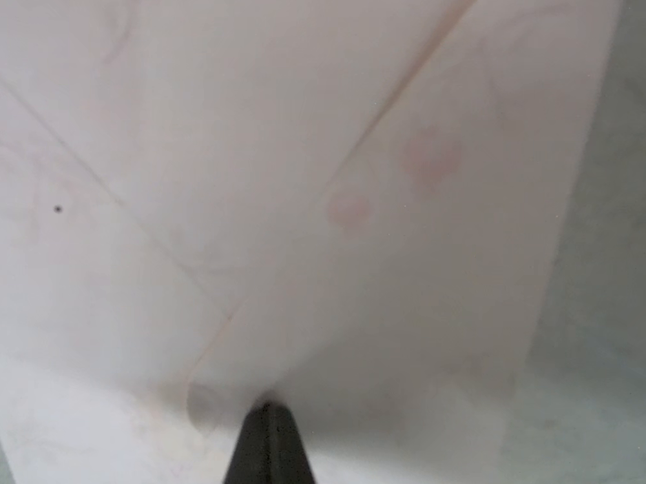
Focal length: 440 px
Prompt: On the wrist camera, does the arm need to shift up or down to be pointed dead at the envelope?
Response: up

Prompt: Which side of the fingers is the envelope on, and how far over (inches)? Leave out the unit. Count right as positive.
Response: -0.2

